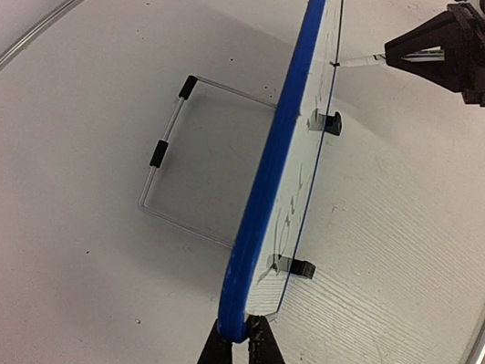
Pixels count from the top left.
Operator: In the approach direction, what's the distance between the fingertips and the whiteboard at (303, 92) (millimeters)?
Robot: 21 millimetres.
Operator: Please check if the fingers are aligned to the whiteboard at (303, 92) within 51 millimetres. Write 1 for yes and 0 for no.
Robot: 0
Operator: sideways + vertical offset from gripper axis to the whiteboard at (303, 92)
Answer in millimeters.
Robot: Right: 16 millimetres / up: 71 millimetres.
